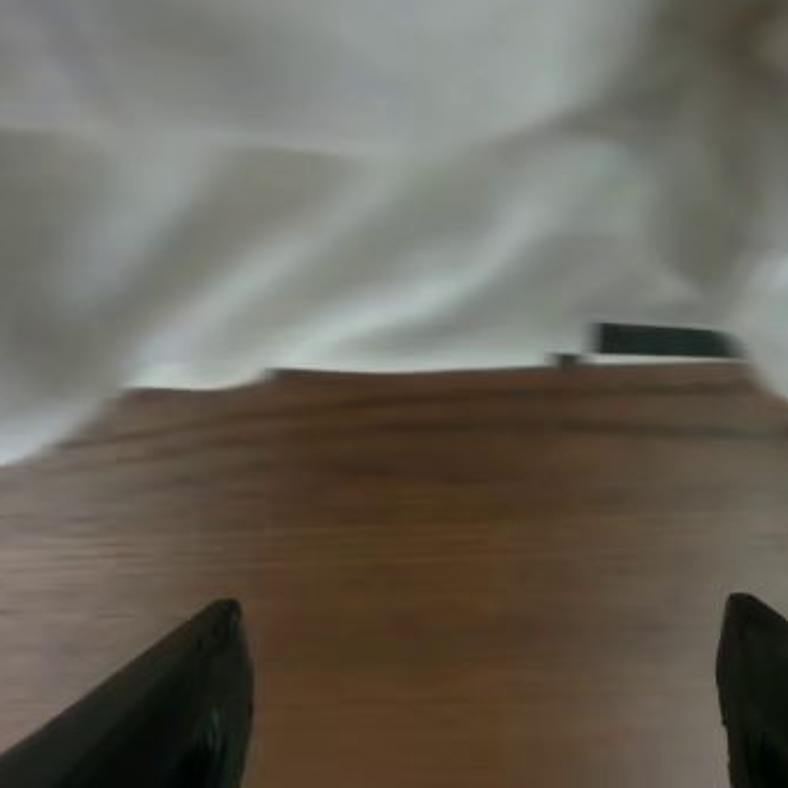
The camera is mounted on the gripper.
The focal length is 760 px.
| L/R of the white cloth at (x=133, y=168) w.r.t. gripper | Left. |
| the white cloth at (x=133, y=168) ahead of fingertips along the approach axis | 56 mm. |
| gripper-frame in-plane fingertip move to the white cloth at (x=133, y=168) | 58 mm left, 48 mm up. |
